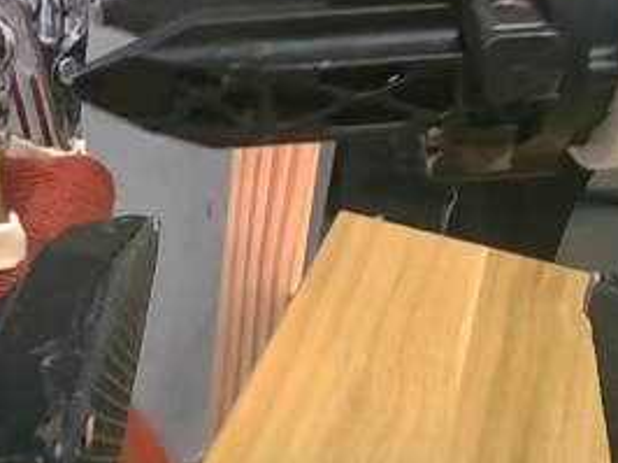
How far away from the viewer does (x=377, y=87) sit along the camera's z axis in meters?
0.148

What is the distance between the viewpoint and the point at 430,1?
6.19 inches

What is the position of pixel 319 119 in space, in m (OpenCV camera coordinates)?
(0.002, -0.018, 0.151)

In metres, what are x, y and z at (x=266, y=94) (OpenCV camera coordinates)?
(-0.007, -0.022, 0.146)

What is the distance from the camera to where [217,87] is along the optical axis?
14.4 centimetres

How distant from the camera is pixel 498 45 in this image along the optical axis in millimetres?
144

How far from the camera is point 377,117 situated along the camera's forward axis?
15.3 cm

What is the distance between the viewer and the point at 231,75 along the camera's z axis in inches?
5.63

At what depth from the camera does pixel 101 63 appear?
0.144 m

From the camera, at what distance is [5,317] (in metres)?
0.076

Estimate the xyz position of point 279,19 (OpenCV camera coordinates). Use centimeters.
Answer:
(-0.5, -3.3, 14.4)

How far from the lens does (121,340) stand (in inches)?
3.23
